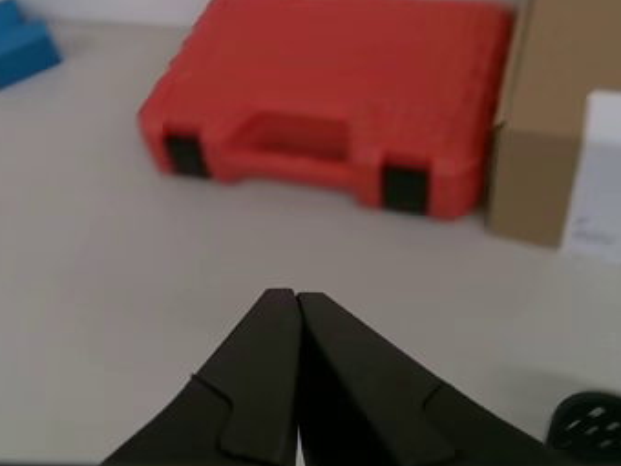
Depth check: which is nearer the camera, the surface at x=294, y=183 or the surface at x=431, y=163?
The surface at x=431, y=163
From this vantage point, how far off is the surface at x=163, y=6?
Around 722 mm
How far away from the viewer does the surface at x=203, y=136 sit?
Around 536 mm
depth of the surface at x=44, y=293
Around 546 mm
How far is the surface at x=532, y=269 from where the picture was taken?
Around 511 mm
